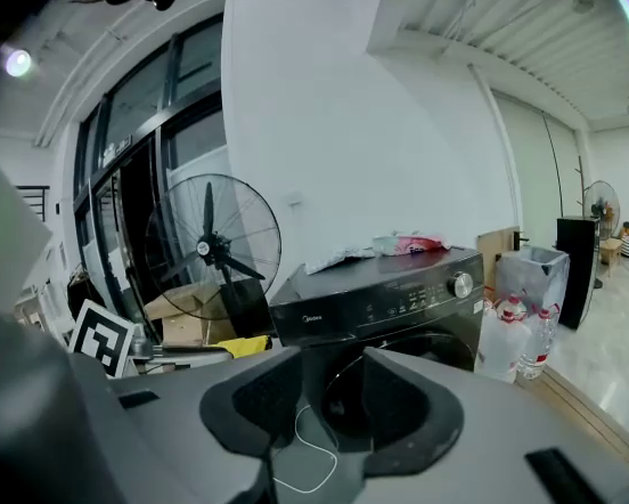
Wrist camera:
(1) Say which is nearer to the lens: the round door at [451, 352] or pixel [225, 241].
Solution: round door at [451, 352]
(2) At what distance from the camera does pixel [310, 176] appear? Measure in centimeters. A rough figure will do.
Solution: 108
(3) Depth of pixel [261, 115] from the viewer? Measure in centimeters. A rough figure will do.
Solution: 104
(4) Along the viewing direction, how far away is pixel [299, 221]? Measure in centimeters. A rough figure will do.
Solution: 113
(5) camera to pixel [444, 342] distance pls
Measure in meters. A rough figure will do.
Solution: 0.35
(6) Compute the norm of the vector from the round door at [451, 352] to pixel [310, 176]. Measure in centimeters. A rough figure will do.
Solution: 114
